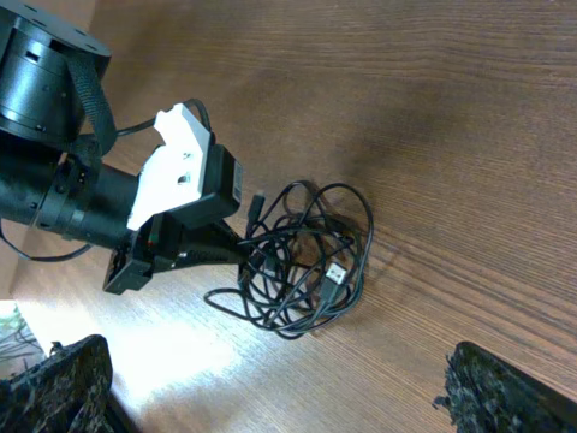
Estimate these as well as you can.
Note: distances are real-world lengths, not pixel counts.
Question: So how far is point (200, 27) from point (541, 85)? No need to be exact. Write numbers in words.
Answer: forty-six centimetres

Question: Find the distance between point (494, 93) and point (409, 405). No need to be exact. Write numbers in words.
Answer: twenty-four centimetres

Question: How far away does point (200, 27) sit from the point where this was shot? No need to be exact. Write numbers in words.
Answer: fifty-six centimetres

